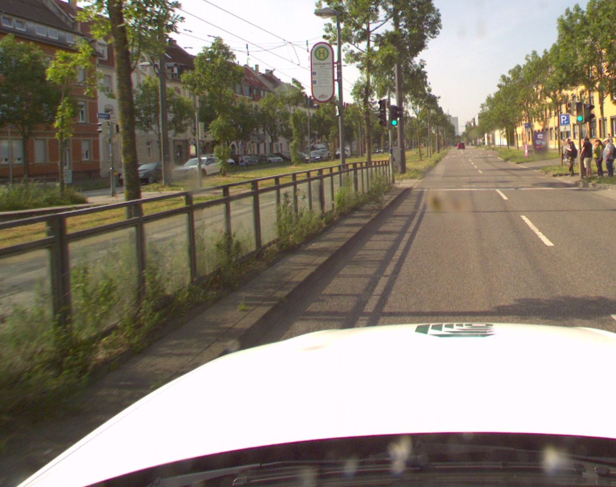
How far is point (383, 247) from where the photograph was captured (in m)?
7.38

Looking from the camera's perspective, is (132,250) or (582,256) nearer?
(132,250)

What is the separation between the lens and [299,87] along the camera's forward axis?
138 ft

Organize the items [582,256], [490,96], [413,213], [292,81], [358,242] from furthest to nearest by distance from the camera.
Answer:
[490,96] → [292,81] → [413,213] → [358,242] → [582,256]

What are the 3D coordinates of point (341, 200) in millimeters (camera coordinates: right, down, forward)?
(697, -807, 9741)

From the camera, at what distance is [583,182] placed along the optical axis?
1481cm

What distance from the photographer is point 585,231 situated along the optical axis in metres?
7.42

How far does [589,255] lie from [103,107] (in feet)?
180

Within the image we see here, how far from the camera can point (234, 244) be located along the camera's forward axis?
212 inches

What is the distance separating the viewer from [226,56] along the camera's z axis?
2927 cm

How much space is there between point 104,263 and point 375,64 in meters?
12.3

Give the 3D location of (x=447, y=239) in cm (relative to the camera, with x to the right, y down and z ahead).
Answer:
(225, 0, 761)

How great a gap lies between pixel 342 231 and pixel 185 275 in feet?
12.7

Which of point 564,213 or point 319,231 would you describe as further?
point 564,213

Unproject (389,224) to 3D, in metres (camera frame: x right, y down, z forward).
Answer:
(1.61, -0.33, 9.51)

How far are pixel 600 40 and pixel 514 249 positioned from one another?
38.0 feet

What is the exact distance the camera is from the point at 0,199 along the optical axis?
707 inches

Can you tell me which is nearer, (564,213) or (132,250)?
(132,250)

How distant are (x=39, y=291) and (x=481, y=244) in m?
5.49

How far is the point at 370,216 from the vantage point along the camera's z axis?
979cm

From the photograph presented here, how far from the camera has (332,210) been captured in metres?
9.43

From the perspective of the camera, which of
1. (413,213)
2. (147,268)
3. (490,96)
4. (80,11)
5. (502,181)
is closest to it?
(147,268)

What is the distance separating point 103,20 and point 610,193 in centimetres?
1311
